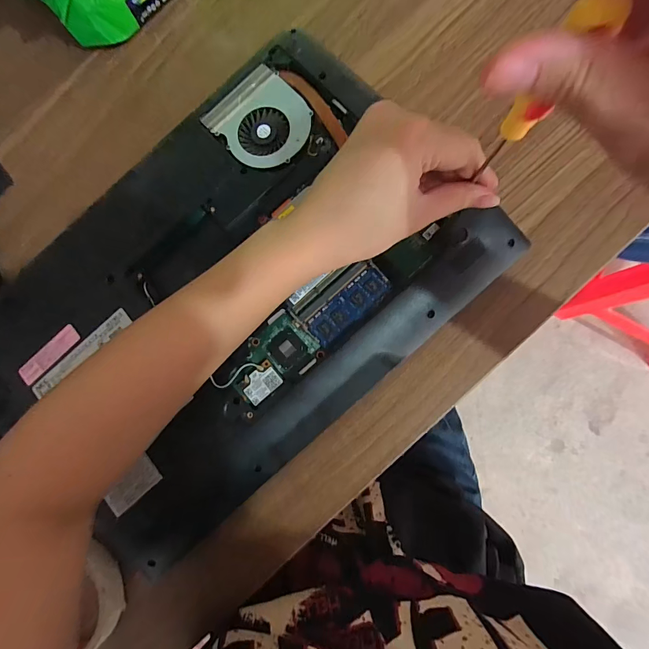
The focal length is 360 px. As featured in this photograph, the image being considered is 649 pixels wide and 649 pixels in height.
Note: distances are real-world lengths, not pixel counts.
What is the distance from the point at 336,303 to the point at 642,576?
1191 millimetres

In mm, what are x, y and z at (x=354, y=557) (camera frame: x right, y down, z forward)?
(27, 219, 341)

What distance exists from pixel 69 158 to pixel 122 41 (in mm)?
126

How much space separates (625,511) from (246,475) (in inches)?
44.88

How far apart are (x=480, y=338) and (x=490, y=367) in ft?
0.07

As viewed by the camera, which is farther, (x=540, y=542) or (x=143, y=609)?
(x=540, y=542)

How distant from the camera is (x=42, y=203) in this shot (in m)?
0.34

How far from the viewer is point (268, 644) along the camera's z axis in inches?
8.52

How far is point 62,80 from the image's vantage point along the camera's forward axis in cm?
36.1

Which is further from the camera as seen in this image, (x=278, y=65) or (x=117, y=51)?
(x=117, y=51)

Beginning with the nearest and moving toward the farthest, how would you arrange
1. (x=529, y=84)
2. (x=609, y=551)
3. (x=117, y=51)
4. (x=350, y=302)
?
(x=529, y=84)
(x=350, y=302)
(x=117, y=51)
(x=609, y=551)

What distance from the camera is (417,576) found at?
29.0 cm

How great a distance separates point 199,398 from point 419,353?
17.2 centimetres

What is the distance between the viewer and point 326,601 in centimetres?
25.0

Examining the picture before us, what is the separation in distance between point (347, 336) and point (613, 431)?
1.06m

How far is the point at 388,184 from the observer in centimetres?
18.3

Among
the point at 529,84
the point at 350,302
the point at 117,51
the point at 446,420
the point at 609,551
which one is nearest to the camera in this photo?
the point at 529,84

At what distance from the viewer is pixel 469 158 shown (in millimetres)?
201

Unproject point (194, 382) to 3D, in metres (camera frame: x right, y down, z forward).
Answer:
(-0.075, 0.033, 0.201)

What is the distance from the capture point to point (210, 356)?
0.20 meters

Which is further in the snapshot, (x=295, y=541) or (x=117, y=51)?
(x=117, y=51)

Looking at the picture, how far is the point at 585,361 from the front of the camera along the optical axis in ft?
3.36

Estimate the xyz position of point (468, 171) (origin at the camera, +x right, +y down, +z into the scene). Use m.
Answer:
(0.079, -0.085, 0.210)
